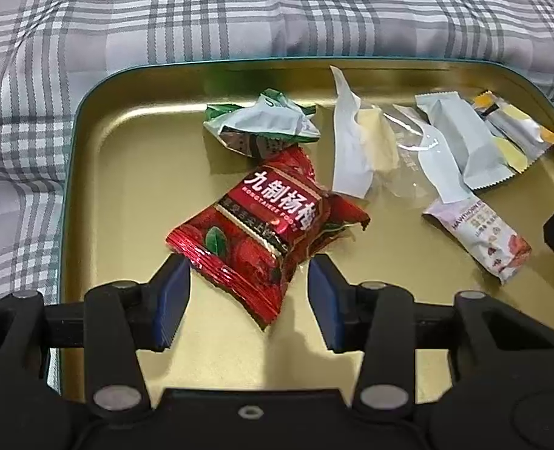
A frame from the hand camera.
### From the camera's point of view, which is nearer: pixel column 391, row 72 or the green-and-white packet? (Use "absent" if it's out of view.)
the green-and-white packet

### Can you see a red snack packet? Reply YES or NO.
YES

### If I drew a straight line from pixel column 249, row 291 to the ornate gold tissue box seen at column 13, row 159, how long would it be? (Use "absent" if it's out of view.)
absent

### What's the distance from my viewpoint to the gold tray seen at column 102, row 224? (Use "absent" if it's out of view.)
22.8 cm

